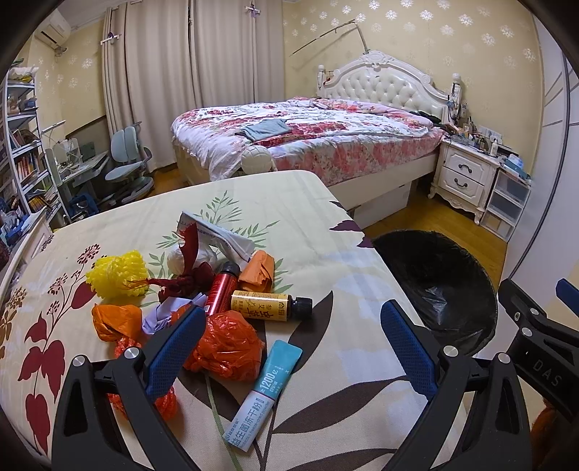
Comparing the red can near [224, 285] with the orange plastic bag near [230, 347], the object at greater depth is the red can.
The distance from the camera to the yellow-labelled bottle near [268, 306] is 18 cm.
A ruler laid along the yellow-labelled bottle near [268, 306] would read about 7 cm.
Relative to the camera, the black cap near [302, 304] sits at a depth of 18 cm.
